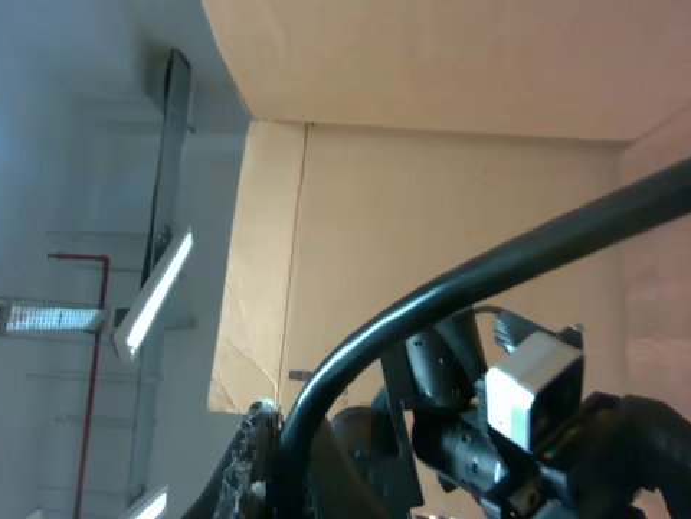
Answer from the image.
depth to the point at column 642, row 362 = 35.8 in
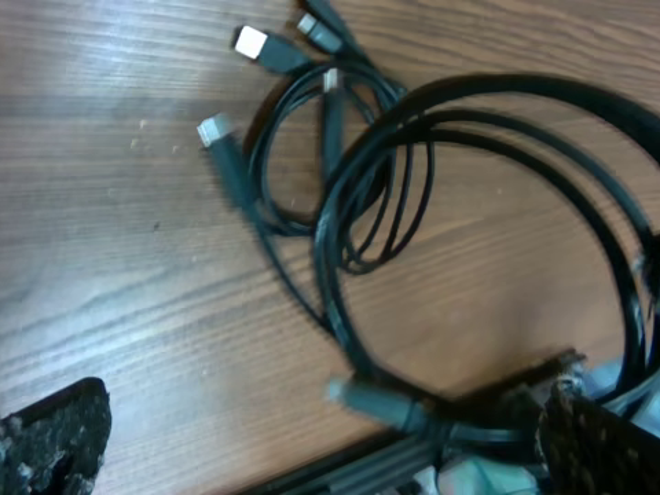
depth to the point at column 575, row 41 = 14.2 in
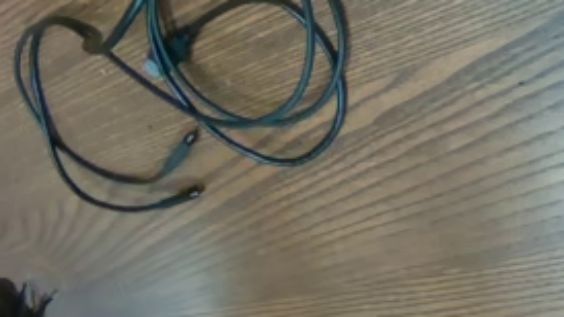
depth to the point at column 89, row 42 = 16.8 in
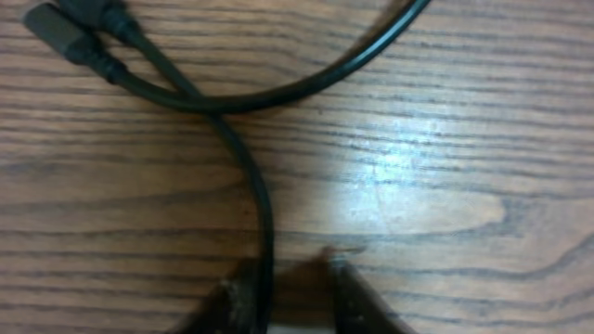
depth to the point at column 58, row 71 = 3.9 in
